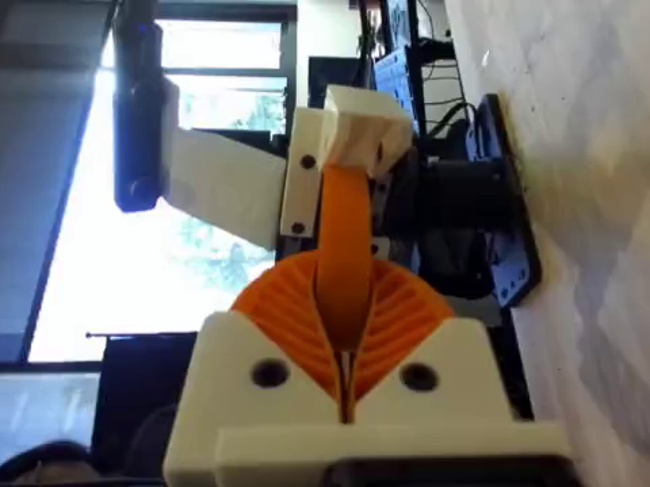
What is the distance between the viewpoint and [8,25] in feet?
6.736

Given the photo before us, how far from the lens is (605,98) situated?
29.9 cm

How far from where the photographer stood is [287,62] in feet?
6.529

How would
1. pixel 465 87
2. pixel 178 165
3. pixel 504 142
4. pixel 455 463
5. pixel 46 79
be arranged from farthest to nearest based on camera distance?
1. pixel 46 79
2. pixel 465 87
3. pixel 504 142
4. pixel 178 165
5. pixel 455 463

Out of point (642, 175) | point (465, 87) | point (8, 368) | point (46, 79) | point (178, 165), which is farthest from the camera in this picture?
point (46, 79)

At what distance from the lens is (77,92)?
1.973 metres

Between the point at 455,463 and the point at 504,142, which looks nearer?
the point at 455,463

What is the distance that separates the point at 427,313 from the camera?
0.163 meters

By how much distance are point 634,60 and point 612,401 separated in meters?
0.200

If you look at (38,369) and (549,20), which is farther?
(38,369)

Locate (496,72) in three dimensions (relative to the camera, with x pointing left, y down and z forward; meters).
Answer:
(-0.162, -0.162, 0.465)

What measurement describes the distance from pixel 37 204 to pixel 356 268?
1939 mm

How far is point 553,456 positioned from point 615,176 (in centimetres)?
24.0

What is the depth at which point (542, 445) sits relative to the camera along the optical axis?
0.349ft

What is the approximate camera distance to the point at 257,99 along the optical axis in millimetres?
2005

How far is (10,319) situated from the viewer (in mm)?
1649

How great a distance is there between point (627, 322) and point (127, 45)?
0.348m

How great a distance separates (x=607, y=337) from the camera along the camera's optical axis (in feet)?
0.994

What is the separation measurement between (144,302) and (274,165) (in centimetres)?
156.2

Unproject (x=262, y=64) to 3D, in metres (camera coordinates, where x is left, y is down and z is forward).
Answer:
(0.255, -0.728, 1.999)

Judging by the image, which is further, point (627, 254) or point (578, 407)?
point (578, 407)

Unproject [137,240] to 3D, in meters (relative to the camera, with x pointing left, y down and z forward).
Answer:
(0.685, -0.013, 1.817)

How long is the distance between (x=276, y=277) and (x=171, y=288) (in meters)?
1.683
